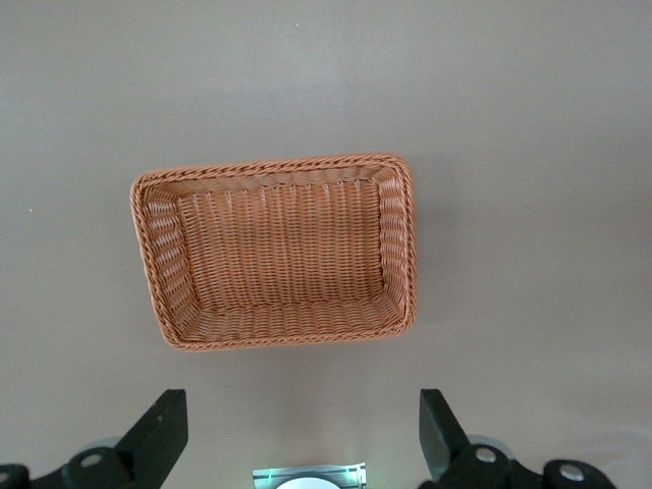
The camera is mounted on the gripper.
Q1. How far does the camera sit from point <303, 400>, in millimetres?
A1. roughly 621 mm

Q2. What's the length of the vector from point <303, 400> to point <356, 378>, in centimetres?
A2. roughly 9.2 cm

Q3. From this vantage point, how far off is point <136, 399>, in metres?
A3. roughly 0.615 m

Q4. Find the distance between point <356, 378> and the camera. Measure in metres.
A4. roughly 0.611 m

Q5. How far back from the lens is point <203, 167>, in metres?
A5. roughly 0.466 m

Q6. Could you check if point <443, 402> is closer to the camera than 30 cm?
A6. yes

